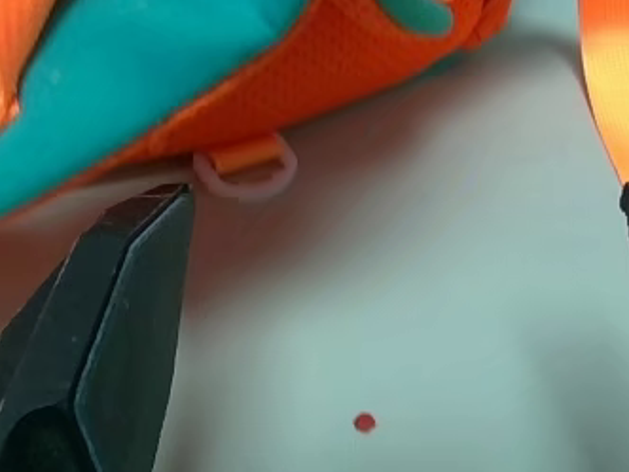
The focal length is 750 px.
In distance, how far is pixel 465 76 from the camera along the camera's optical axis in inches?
9.15

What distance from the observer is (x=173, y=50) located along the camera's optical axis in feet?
0.37

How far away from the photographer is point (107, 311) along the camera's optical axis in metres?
0.09

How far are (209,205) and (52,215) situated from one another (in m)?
0.04

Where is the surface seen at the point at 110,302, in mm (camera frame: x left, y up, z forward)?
(24, -8, 92)

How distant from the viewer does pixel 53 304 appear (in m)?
0.09

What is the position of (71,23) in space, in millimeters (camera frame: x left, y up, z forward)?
(36, 31, 108)

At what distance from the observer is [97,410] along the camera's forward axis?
83 millimetres

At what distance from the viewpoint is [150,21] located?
11.0cm

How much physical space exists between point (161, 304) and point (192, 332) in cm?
4.1

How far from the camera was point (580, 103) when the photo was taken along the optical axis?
23.2 centimetres

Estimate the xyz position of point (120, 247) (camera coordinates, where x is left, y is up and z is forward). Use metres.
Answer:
(0.026, -0.001, 0.100)

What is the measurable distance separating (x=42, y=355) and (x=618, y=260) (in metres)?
0.14

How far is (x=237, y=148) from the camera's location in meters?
0.19

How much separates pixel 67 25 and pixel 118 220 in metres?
0.03

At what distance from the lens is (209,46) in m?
0.11
